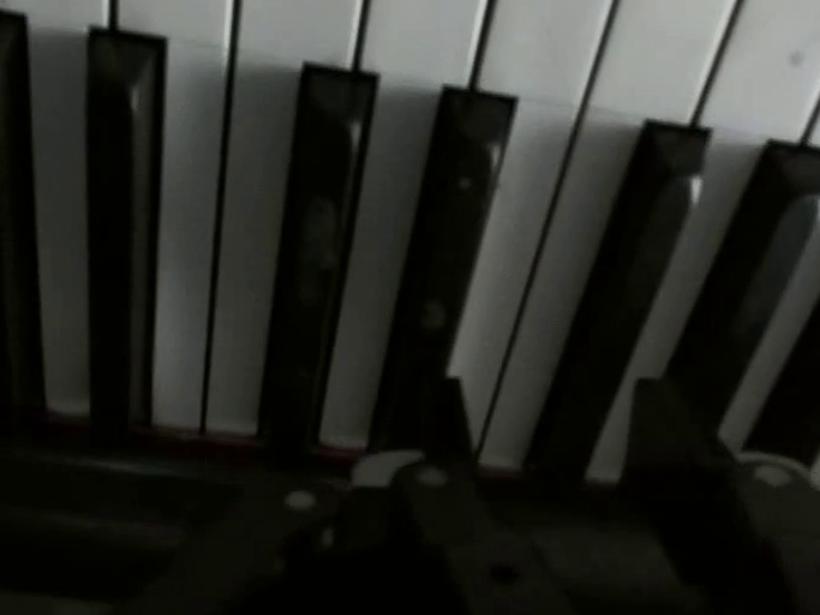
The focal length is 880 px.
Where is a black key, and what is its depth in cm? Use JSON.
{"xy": [442, 254], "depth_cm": 18.3}
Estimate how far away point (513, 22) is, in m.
0.165
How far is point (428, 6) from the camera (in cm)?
16.4
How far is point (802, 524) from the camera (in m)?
0.111
